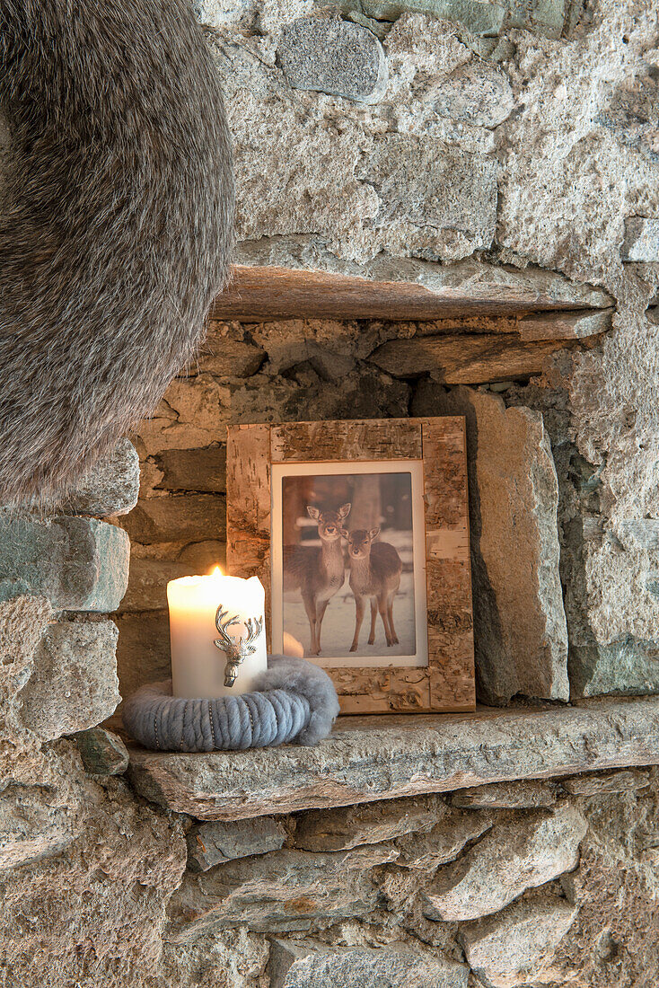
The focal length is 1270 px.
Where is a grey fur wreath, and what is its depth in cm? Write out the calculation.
Pixel: (239, 717)
Edges: (125, 727), (336, 699)
Apparent size = √((336 - 125)² + (727 - 699)²) = 213 px
Real size ≈ 15.2 cm
Distance from the camera = focal length × real size / apparent size = 1270 × 15.2 / 213 = 90.6 cm
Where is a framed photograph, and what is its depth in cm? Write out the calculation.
Pixel: (361, 553)
Edges: (295, 423), (443, 710)
Apparent size = √((443 - 295)² + (710 - 423)²) = 323 px
Real size ≈ 27.0 cm
Distance from the camera = focal length × real size / apparent size = 1270 × 27.0 / 323 = 106.2 cm
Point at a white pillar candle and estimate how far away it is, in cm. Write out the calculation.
Pixel: (205, 633)
Edges: (207, 698), (218, 569)
Apparent size = √((218 - 207)² + (698 - 569)²) = 129 px
Real size ≈ 9.5 cm
Distance from the camera = focal length × real size / apparent size = 1270 × 9.5 / 129 = 93.5 cm
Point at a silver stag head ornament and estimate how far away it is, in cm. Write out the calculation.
Pixel: (235, 642)
Edges: (232, 684), (236, 614)
Apparent size = √((236 - 232)² + (684 - 614)²) = 70 px
Real size ≈ 5.1 cm
Distance from the camera = focal length × real size / apparent size = 1270 × 5.1 / 70 = 92.5 cm
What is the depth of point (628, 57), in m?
1.03
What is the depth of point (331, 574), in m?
1.06
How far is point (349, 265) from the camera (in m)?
0.96
